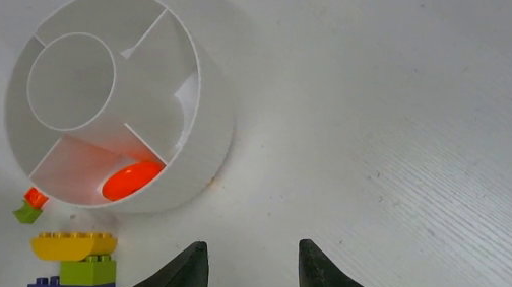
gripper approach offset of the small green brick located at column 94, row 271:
8 centimeters.
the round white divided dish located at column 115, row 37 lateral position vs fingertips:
11 centimeters left.
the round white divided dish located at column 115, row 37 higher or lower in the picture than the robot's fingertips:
Higher.
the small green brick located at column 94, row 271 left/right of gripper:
Left.
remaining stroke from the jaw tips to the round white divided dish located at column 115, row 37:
21 centimeters.
